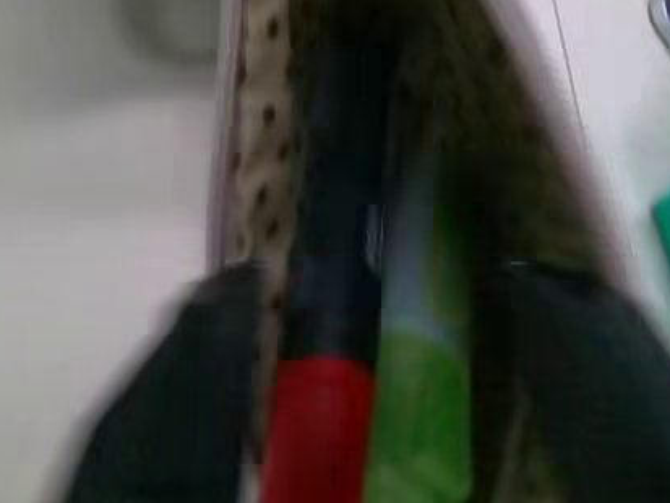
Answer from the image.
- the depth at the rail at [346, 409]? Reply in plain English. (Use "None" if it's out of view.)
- None
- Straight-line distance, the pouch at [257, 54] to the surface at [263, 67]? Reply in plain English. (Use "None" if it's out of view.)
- Approximately 3mm.
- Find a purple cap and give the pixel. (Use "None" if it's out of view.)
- None
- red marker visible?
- Yes.
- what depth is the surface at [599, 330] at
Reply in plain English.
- 80mm or so.
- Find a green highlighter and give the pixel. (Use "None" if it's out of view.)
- [425, 401]
